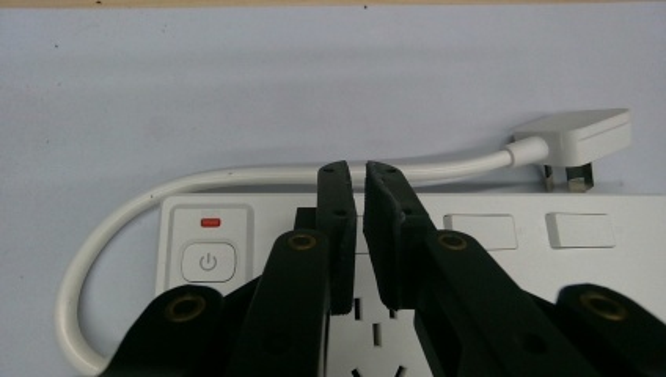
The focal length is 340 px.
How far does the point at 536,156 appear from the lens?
0.480ft

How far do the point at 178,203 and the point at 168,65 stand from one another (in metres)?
0.08

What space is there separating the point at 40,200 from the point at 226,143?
0.08 metres

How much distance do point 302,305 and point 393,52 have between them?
0.503ft

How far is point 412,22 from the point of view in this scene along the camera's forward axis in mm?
181

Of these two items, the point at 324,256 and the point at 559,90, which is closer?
the point at 324,256

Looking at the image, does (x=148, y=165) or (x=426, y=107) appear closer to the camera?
(x=148, y=165)

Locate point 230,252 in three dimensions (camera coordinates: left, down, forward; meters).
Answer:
(0.036, 0.022, 0.119)

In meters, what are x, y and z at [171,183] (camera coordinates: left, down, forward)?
(0.068, -0.002, 0.142)

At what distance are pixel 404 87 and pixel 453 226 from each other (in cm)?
7.8

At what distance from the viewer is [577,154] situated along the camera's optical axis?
0.453 feet

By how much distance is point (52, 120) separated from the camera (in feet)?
0.48

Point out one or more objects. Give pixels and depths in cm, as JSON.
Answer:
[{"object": "white plug", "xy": [577, 140], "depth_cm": 13.7}, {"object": "red indicator", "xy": [211, 223], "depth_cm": 12.0}]

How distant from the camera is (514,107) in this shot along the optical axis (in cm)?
17.6

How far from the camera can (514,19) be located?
189 millimetres

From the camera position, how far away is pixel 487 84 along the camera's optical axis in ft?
0.58

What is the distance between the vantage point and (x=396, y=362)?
0.390 ft

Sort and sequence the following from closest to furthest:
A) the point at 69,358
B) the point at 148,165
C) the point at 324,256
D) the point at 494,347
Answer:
the point at 494,347 → the point at 324,256 → the point at 69,358 → the point at 148,165
